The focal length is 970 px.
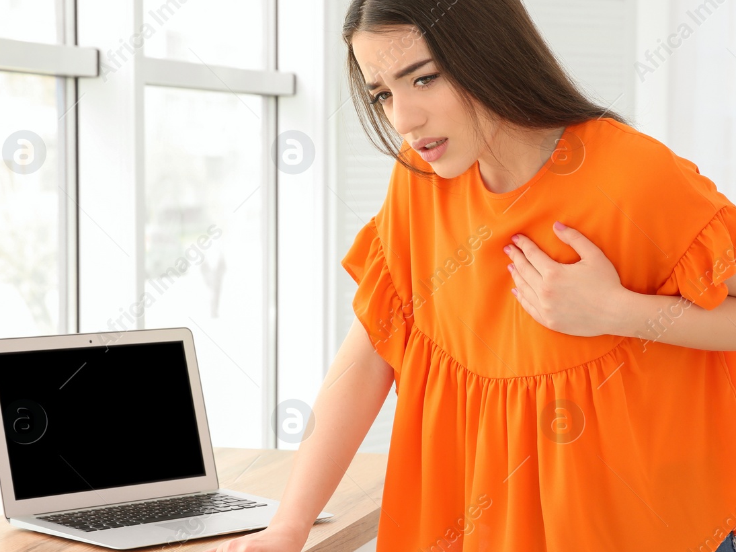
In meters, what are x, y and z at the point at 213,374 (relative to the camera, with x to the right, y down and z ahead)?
(-0.37, 0.23, 2.33)

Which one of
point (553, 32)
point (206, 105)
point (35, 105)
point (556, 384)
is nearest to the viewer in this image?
point (556, 384)

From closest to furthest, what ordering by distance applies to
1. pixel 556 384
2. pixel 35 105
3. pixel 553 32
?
1. pixel 556 384
2. pixel 35 105
3. pixel 553 32

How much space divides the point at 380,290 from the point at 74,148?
0.95m

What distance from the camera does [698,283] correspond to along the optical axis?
2.99ft

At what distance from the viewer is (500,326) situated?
101cm

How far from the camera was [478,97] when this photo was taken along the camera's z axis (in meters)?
0.94

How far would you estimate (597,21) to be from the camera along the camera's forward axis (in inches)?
122

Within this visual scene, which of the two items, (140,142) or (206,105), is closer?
(140,142)

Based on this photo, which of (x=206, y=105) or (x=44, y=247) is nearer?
(x=44, y=247)

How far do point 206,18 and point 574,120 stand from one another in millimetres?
1446

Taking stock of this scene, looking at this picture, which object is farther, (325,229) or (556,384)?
(325,229)

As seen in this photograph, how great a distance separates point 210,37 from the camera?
7.40ft

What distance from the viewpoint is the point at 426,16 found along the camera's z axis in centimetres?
94

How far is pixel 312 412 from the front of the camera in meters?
1.10

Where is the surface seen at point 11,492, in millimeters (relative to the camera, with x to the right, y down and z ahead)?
(-420, 256, 1175)

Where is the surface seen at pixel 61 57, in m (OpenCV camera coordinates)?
(-0.52, -0.37, 1.70)

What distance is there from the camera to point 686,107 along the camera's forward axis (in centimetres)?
356

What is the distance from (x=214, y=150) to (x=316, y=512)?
4.57 feet

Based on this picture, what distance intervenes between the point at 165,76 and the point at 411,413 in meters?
1.17

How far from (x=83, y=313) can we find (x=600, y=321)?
45.9 inches

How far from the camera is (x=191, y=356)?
1.37 metres

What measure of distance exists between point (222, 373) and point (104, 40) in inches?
35.6
